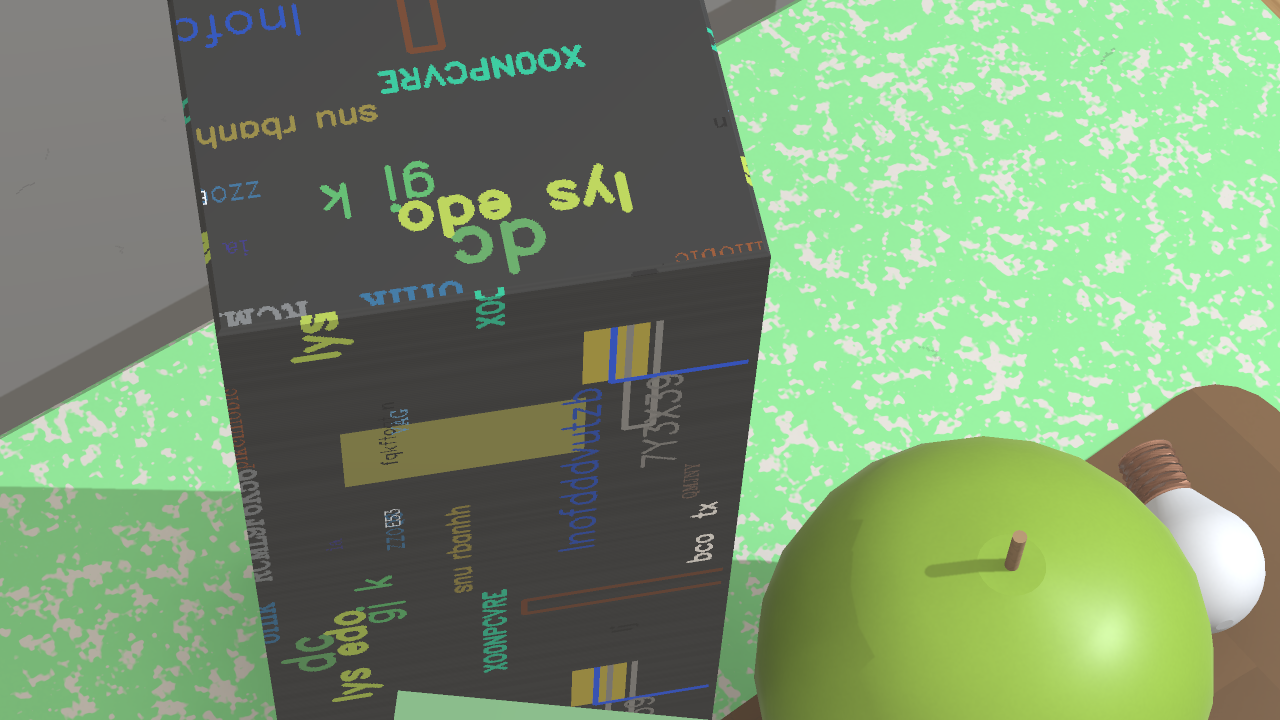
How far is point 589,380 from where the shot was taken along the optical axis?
426 mm

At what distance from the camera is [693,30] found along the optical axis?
0.426m

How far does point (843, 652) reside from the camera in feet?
1.728

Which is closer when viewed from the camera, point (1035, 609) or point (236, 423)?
point (236, 423)

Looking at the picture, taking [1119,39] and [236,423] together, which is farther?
[1119,39]

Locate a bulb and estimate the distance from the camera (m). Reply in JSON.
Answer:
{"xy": [1199, 532], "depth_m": 0.587}

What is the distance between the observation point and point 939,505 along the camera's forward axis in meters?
0.532

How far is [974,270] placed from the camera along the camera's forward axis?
2.130 feet

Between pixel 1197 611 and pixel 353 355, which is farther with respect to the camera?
pixel 1197 611

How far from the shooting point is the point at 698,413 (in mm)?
440

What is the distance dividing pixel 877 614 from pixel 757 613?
0.082 metres

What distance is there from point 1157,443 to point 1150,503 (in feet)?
0.044

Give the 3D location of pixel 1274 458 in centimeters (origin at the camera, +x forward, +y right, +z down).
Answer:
(62.7, 13.1, 2.0)

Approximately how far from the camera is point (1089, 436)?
62.8 cm

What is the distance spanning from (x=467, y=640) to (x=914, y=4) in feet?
0.828

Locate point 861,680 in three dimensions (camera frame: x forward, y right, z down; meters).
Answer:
(0.524, 0.038, 0.055)

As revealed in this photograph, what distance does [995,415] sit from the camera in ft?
2.068
